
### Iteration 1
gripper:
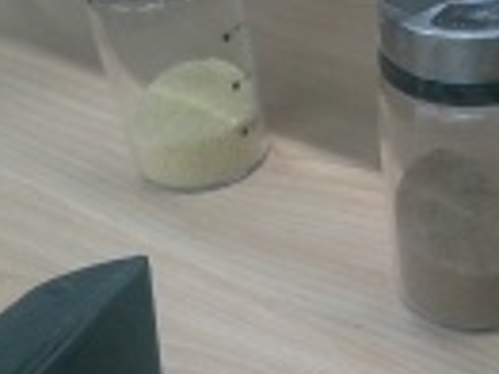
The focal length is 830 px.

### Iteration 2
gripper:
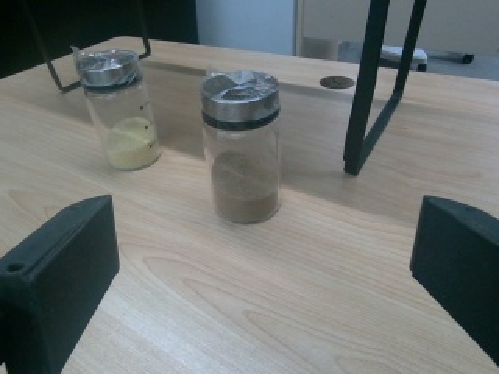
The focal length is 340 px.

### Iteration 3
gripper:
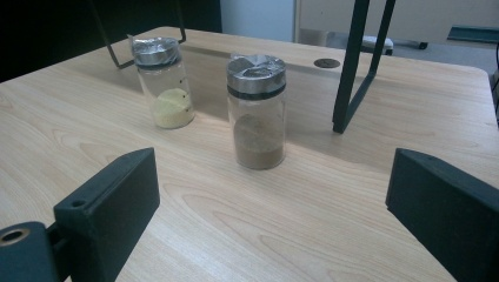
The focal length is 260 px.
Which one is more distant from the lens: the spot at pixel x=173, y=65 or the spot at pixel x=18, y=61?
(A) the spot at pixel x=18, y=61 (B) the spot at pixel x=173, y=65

A

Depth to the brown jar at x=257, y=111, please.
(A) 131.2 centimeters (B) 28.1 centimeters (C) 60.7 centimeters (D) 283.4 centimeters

B

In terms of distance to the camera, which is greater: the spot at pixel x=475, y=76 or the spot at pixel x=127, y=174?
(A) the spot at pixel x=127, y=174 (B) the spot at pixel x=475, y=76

B

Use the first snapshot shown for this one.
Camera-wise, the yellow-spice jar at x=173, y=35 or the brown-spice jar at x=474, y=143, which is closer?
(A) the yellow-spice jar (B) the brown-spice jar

B

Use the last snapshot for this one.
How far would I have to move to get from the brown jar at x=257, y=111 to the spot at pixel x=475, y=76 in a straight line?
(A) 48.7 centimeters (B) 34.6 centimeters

A

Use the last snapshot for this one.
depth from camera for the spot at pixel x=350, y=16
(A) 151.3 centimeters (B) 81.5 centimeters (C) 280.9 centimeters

A

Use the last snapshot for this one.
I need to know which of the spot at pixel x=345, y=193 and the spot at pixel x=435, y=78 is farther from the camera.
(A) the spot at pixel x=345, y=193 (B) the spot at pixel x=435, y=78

B

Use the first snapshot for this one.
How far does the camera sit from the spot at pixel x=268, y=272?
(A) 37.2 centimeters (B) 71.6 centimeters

A

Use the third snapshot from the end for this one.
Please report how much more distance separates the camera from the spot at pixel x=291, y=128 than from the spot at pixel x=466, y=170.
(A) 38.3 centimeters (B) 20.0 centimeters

B

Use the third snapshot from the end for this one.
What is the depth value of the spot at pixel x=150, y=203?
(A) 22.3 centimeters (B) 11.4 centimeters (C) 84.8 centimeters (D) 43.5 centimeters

D

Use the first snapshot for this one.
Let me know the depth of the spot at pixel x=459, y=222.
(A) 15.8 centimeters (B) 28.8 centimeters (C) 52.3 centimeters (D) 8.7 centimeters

B

